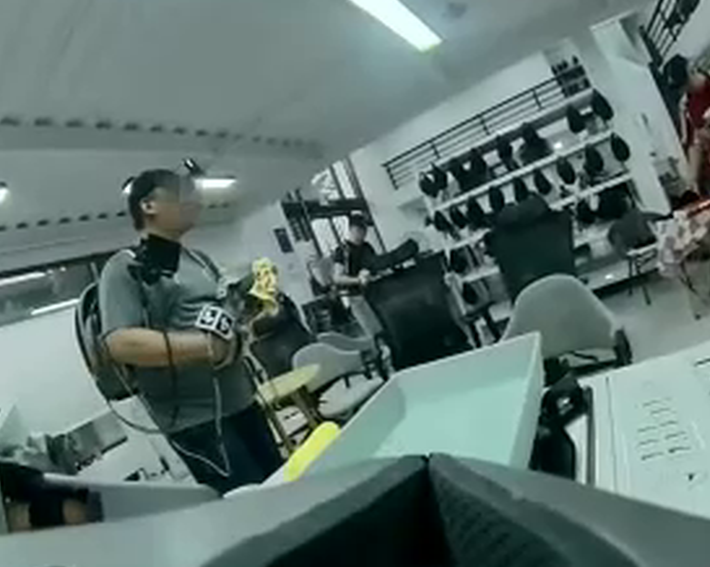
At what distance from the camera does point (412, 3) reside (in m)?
2.492

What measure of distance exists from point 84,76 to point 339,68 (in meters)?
1.930

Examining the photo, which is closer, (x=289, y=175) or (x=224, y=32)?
(x=224, y=32)

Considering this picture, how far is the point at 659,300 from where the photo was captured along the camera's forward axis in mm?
2345

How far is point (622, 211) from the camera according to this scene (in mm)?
2610

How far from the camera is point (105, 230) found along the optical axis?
4207mm

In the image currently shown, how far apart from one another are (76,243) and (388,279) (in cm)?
368.4

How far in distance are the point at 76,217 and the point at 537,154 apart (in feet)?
14.931

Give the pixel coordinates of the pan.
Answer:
(469,417)

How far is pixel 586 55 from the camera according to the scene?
2.865 m

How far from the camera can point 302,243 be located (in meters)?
4.669

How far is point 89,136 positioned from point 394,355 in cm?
275.0

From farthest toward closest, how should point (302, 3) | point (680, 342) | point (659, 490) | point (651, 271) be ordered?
point (651, 271) > point (302, 3) > point (680, 342) > point (659, 490)

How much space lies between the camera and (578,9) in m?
2.810

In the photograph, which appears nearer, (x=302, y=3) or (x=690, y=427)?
(x=690, y=427)

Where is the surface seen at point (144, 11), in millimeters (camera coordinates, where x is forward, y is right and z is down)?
(1852, -1221, -1467)

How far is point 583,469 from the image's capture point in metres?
0.214

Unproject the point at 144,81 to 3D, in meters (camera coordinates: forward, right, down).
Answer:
(2.458, -1.491, -1.354)
